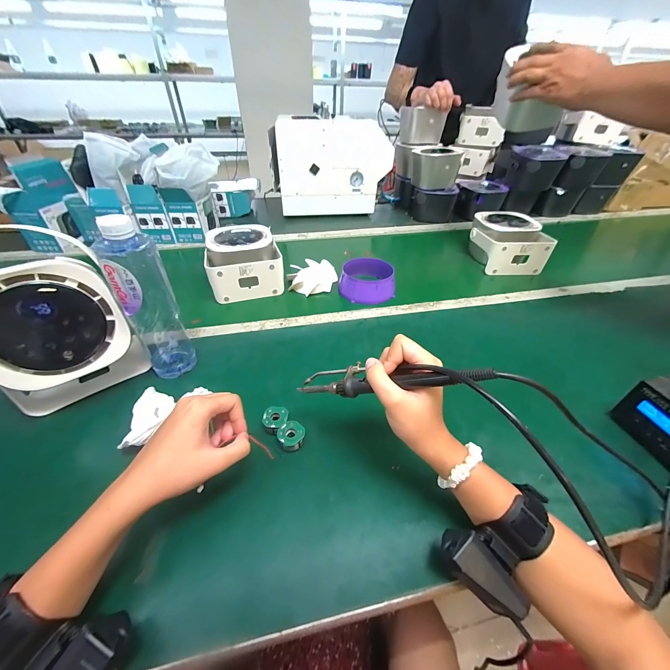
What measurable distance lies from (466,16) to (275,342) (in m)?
1.338

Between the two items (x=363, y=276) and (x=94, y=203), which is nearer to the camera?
(x=363, y=276)

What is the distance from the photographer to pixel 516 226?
2.391 feet

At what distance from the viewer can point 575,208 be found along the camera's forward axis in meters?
1.118

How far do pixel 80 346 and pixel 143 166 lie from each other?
26.35 inches

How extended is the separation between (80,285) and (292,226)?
0.748 metres

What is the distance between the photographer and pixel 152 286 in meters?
0.356

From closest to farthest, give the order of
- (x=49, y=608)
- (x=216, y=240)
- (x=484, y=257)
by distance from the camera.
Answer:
(x=49, y=608) < (x=216, y=240) < (x=484, y=257)

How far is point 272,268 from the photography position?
0.602m

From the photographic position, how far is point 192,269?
2.954ft

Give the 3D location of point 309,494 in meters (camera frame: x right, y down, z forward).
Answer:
(-0.027, 0.171, 0.311)

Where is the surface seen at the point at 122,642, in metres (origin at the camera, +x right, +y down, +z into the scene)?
(-0.145, 0.210, 0.198)

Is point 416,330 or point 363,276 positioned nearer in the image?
point 416,330

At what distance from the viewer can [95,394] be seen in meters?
0.420

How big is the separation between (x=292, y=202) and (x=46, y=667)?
103.2 cm

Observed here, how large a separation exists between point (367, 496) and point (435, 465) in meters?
0.098

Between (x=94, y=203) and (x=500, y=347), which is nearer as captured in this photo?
(x=500, y=347)

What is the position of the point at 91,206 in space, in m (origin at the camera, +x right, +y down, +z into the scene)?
(-0.641, -0.339, 0.762)

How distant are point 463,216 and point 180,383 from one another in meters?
1.065

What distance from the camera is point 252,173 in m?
2.376

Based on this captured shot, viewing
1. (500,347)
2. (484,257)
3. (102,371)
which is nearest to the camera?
(102,371)

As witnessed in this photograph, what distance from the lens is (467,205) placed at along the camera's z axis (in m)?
1.028

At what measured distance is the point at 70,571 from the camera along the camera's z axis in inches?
7.87
